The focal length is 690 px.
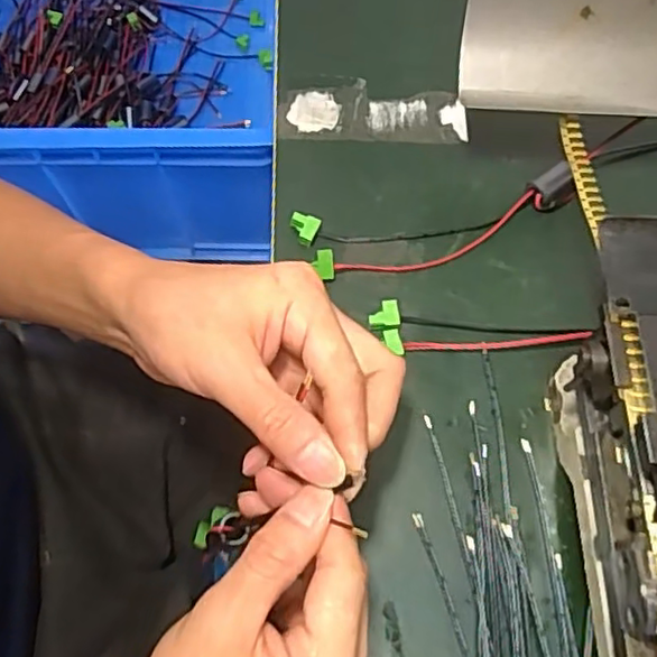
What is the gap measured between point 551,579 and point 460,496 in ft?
0.183

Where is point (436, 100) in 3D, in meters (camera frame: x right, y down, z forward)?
(0.074, -0.158, 0.473)

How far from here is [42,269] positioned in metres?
0.364

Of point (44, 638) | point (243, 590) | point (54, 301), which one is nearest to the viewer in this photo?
point (243, 590)

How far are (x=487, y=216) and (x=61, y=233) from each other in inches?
10.15

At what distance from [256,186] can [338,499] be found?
32.3 centimetres

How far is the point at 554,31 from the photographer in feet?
1.226

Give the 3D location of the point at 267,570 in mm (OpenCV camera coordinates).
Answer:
(-25, 91, 277)

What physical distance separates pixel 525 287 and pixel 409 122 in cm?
13.7

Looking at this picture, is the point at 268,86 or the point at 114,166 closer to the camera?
the point at 114,166

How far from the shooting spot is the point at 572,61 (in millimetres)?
380

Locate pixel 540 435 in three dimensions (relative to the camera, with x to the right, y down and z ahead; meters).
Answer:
(0.114, 0.056, 0.403)

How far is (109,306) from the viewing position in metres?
0.330

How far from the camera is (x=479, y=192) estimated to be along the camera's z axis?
45.0 centimetres

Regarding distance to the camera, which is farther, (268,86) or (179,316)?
(268,86)

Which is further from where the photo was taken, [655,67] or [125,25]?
[125,25]

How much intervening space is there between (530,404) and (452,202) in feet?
0.433

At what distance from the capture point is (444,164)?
18.00 inches

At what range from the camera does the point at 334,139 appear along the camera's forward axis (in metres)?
0.463

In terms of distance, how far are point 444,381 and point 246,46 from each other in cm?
55.3

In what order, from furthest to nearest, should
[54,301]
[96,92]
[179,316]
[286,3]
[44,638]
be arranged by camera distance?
[96,92]
[286,3]
[44,638]
[54,301]
[179,316]

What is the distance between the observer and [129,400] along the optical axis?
0.524m

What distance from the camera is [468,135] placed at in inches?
18.30
